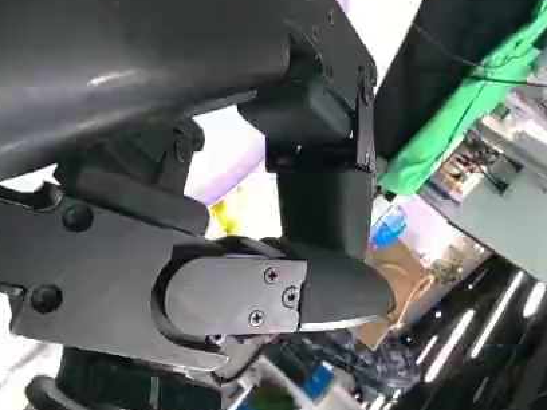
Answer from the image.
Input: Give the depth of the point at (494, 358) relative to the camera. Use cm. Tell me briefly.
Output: The point at (494, 358) appears at a camera distance of 474 cm.
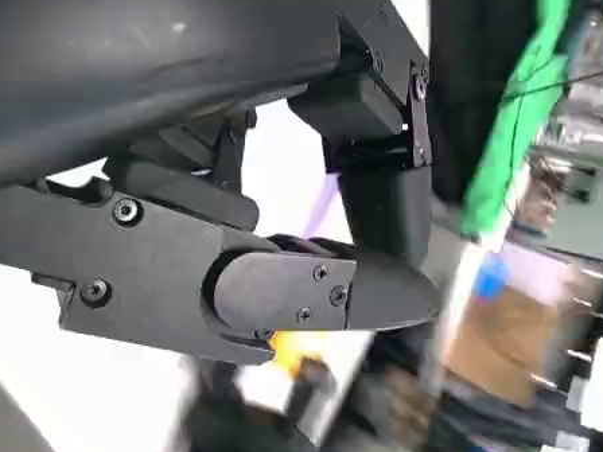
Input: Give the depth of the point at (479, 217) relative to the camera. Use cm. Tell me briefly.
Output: The point at (479, 217) appears at a camera distance of 102 cm.
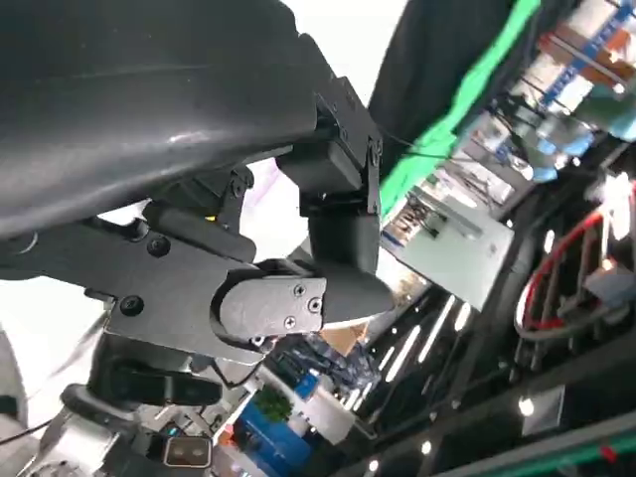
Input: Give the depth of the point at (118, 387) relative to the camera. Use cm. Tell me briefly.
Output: The point at (118, 387) appears at a camera distance of 35 cm.
